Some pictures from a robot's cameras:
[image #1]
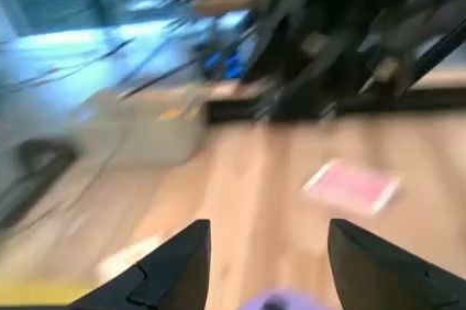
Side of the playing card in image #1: right.
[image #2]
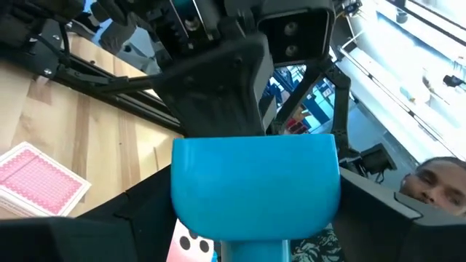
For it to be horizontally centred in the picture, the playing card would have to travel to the right.
